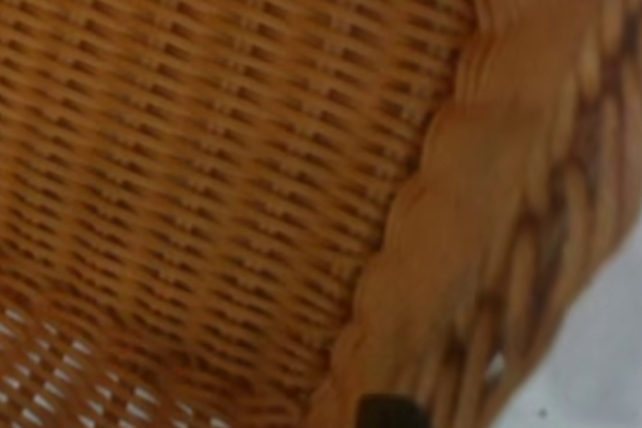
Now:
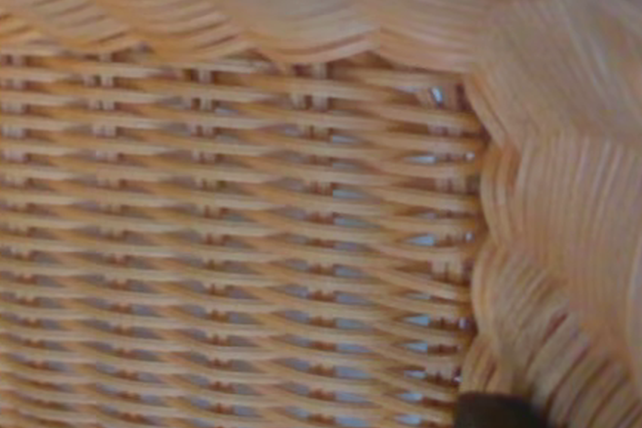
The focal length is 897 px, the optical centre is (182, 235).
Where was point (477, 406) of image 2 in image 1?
on the gripper
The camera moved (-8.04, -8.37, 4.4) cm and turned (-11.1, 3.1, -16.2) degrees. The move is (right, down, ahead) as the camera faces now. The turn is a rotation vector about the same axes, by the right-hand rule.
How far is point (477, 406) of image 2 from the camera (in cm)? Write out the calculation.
Same point in image 1: it moves with the camera, so can't triangulate
Depth by eye ≈ 11.9 cm
